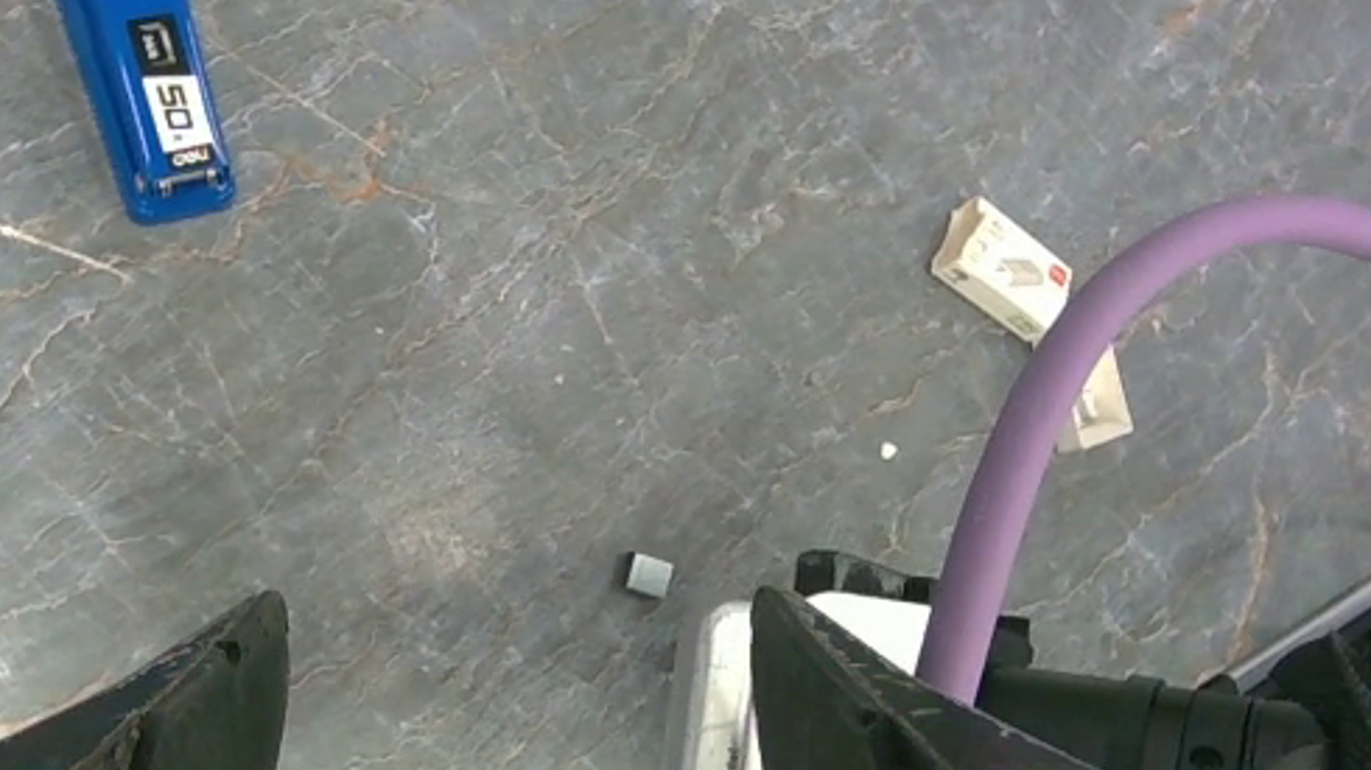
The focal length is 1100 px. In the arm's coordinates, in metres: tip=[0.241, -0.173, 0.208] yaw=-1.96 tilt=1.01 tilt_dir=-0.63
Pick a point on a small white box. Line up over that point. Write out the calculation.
Small white box: at (1005, 267)
Where the gripper would land: (293, 598)
Error right in the image ≈ 0.267 m
Error up in the image ≈ 0.125 m
Image right, in the arm's axes = (cos(yaw), sin(yaw)) = (cos(-1.96), sin(-1.96)) = (-0.379, -0.925)
Image up, in the arm's axes = (-sin(yaw), cos(yaw)) = (0.925, -0.379)
Move = error right · image right + error up · image up = 0.267 · (-0.379, -0.925) + 0.125 · (0.925, -0.379) = (0.014, -0.294) m
Target = tip + move = (0.241, -0.173) + (0.014, -0.294) = (0.255, -0.467) m
Length of the move = √(0.014² + (-0.294)²) = 0.294 m
Lined up to begin with (within 0.02 m)? 0.294 ≥ 0.02, so no
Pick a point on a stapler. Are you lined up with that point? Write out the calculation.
Stapler: at (110, 7)
Where the gripper would land: (293, 598)
Error right in the image ≈ -0.058 m
Error up in the image ≈ 0.155 m
Image right, in the arm's axes = (cos(yaw), sin(yaw)) = (cos(-1.96), sin(-1.96)) = (-0.379, -0.925)
Image up, in the arm's axes = (-sin(yaw), cos(yaw)) = (0.925, -0.379)
Move = error right · image right + error up · image up = -0.058 · (-0.379, -0.925) + 0.155 · (0.925, -0.379) = (0.165, -0.005) m
Target = tip + move = (0.241, -0.173) + (0.165, -0.005) = (0.406, -0.178) m
Length of the move = √(0.165² + (-0.005)²) = 0.165 m
Lined up (within 0.02 m)? 0.165 ≥ 0.02, so no
